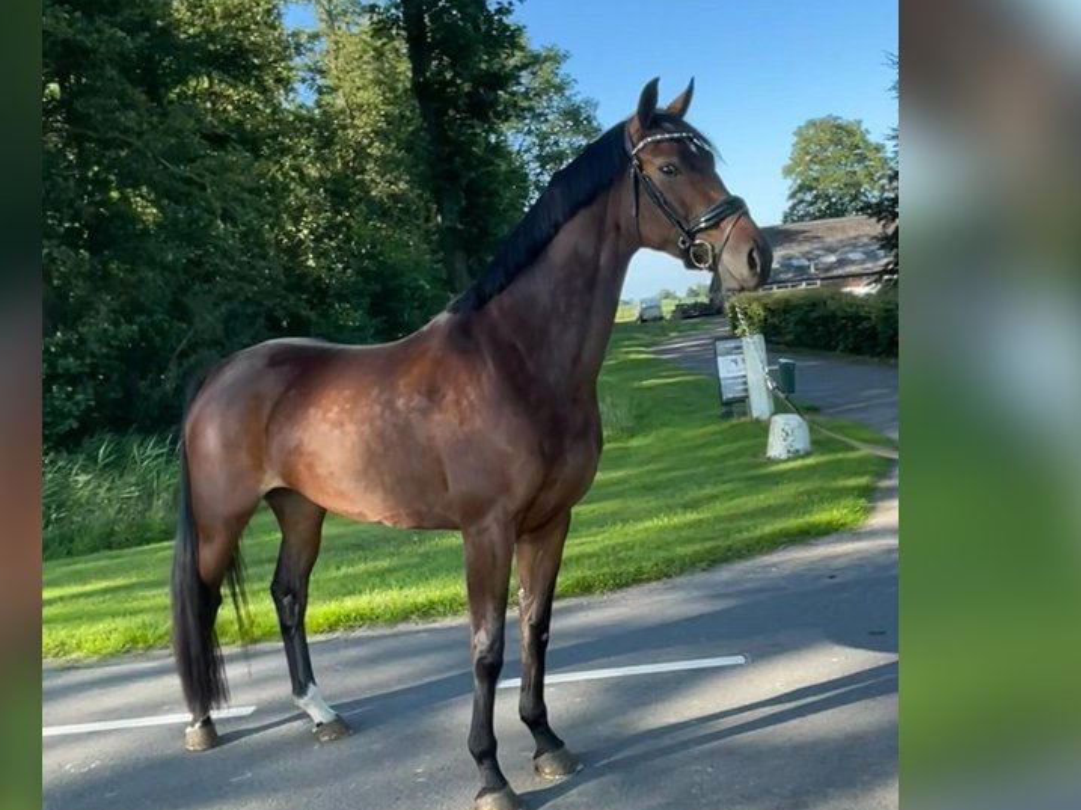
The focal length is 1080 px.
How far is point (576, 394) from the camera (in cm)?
317.7
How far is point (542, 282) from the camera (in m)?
3.17
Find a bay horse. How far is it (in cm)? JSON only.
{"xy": [450, 426], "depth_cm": 318.2}
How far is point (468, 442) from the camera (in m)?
3.15
